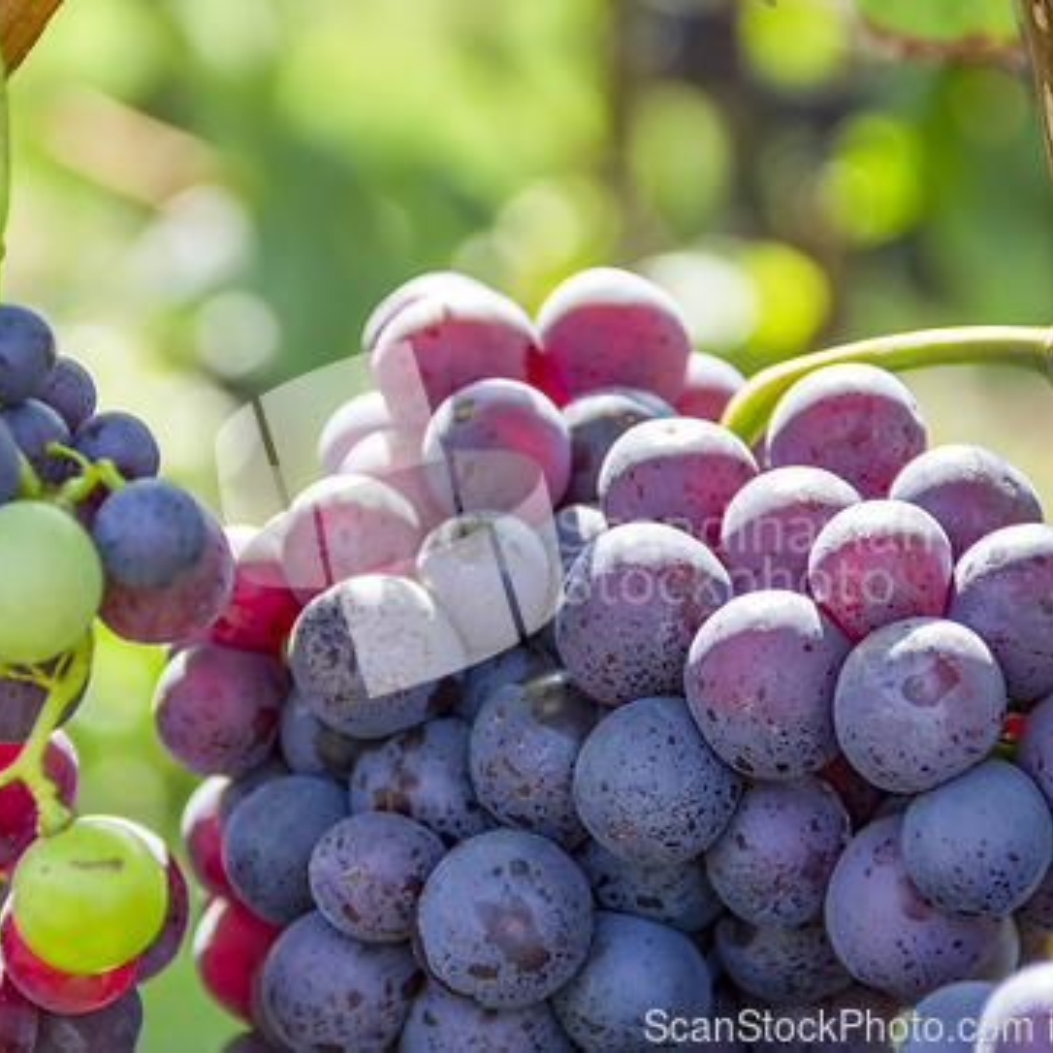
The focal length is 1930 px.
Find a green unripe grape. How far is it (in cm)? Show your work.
Pixel: (88, 897)
Edges: (18, 929), (161, 868)
Apparent span = sqrt((161 - 18)^2 + (929 - 868)^2) = 155 px
Actual span ≈ 1.3 cm
Depth = focal length * actual span / apparent span = 1930 * 1.3 / 155 = 16.2 cm
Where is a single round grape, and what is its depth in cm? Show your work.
Pixel: (766, 685)
Edges: (766, 591), (772, 778)
Apparent span = sqrt((772 - 766)^2 + (778 - 591)^2) = 187 px
Actual span ≈ 1.7 cm
Depth = focal length * actual span / apparent span = 1930 * 1.7 / 187 = 17.5 cm
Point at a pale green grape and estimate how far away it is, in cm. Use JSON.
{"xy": [21, 583], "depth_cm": 15.4}
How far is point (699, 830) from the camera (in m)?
0.18
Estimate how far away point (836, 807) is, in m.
0.19
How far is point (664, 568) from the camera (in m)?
0.19
